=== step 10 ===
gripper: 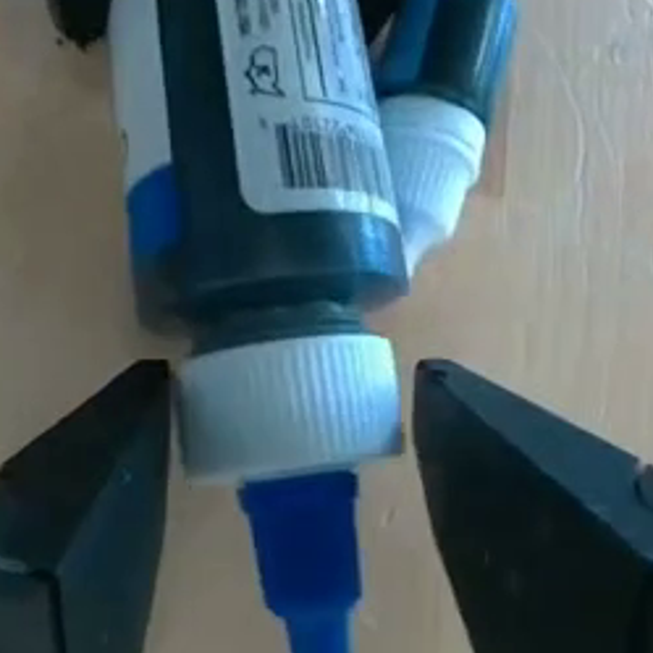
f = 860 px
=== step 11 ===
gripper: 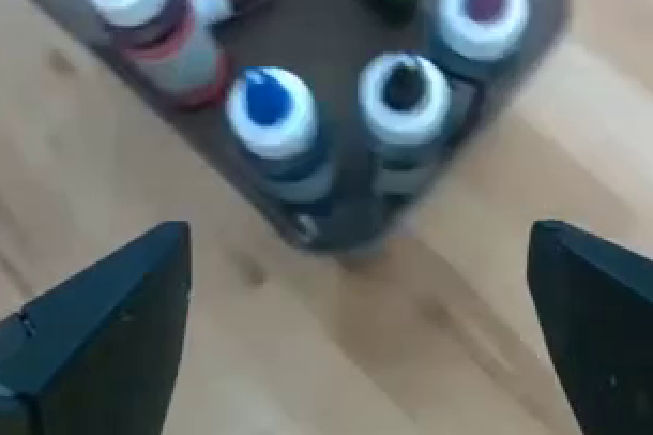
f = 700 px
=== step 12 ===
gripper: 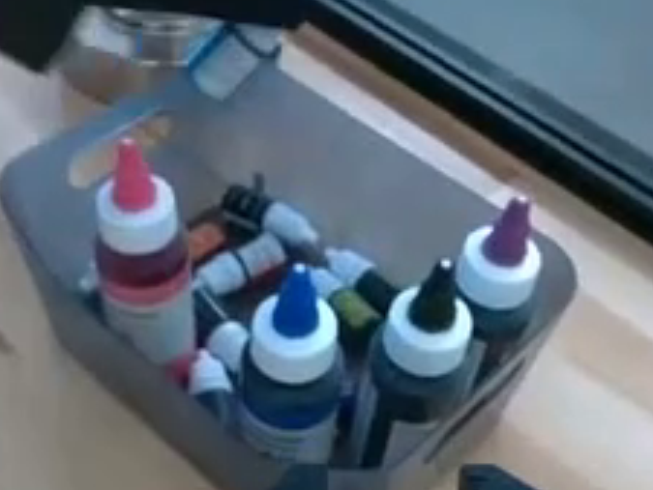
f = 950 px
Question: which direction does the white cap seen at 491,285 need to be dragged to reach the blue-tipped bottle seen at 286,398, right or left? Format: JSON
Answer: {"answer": "left"}

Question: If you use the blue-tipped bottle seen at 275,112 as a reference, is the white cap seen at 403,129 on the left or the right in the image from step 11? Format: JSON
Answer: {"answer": "right"}

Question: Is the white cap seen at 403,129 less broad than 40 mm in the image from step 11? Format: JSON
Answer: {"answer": true}

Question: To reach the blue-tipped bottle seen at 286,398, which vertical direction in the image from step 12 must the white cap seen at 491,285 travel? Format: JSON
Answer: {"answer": "down"}

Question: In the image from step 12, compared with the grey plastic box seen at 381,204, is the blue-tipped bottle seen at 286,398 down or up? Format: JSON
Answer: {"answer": "down"}

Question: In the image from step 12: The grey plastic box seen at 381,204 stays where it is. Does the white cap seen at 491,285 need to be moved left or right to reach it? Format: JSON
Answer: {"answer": "left"}

